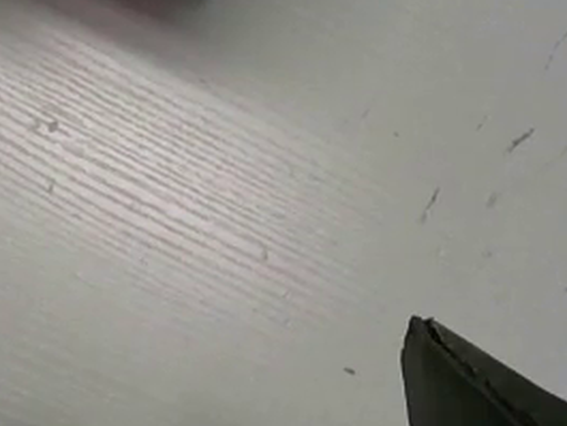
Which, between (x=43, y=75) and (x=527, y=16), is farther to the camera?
(x=527, y=16)

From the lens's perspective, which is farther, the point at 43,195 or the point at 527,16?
the point at 527,16

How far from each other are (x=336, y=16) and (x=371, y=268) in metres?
0.10

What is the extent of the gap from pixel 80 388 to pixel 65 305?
3.0 cm

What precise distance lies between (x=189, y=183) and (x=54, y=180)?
4.9 cm

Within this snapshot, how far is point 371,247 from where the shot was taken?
0.32 metres

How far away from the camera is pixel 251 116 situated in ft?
1.03

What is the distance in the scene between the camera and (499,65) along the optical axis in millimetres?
333

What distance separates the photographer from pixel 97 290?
29.7 centimetres

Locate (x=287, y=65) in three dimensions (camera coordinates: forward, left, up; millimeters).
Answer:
(318, -1, 55)

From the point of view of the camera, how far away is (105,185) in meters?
0.30

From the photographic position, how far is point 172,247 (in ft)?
0.99

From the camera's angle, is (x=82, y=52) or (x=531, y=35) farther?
(x=531, y=35)

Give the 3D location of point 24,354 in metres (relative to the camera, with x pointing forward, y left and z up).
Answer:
(0.290, 0.092, -0.050)

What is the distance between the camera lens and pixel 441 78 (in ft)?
1.08

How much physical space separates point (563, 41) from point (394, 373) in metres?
0.15

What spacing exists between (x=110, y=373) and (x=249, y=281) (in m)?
0.06

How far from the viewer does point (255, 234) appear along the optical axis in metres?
0.31

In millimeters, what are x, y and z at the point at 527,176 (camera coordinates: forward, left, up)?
(329, -93, 14)

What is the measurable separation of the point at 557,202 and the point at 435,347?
0.694ft

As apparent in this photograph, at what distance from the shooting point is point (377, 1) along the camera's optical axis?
32.8cm
